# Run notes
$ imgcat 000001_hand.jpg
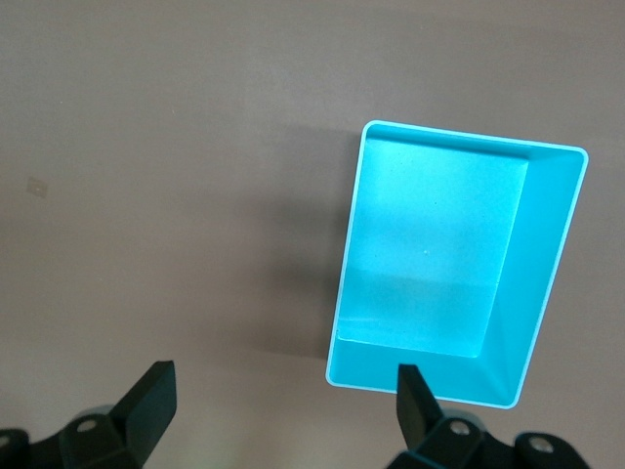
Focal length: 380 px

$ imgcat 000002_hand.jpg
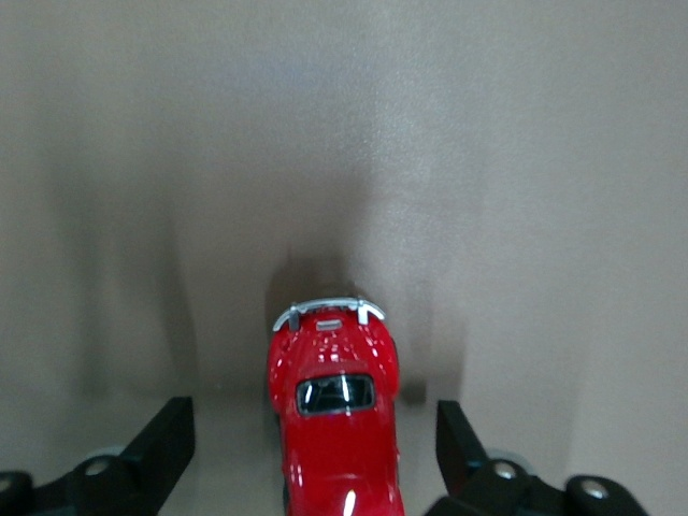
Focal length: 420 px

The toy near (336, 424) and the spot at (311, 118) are 99mm apart.
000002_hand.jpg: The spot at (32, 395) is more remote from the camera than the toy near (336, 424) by 29mm.
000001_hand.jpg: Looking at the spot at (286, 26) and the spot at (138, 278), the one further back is the spot at (138, 278).
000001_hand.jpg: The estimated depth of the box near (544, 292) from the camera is 441mm.
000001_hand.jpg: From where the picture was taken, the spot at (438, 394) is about 479mm away.
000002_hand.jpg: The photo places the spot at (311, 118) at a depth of 142mm.
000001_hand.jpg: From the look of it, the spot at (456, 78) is 478mm from the camera.
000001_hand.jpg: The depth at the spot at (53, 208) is 535mm.
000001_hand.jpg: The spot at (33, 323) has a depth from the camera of 578mm.
